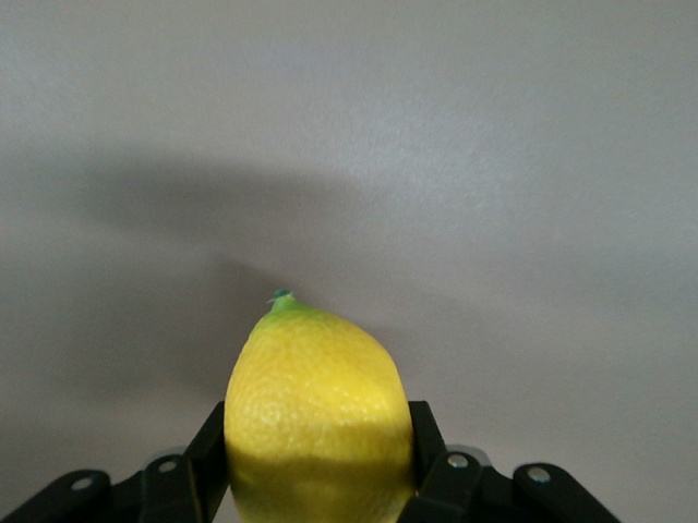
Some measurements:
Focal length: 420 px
> What depth would a depth sensor at the camera report for the spot at (x=625, y=404)? A rough figure will do. Answer in a sentence.
Measured from the camera, the spot at (x=625, y=404) is 25 cm away.
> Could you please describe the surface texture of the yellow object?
Slightly bumpy and dimpled
> ok so the lemon near (x=316, y=372) and the spot at (x=575, y=124), which one is further away from the camera in this shot
Answer in a sentence.
Seen from the camera, of the lemon near (x=316, y=372) and the spot at (x=575, y=124) the further one is the spot at (x=575, y=124).
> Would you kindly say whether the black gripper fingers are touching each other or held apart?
The black gripper fingers are held apart.
> What is the distance between the camera and the spot at (x=424, y=360)? A rough figure will do. Answer in a sentence.
The image puts the spot at (x=424, y=360) at a depth of 23 cm.
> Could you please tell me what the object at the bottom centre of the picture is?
It is a yellow lemon with a greenish tip.
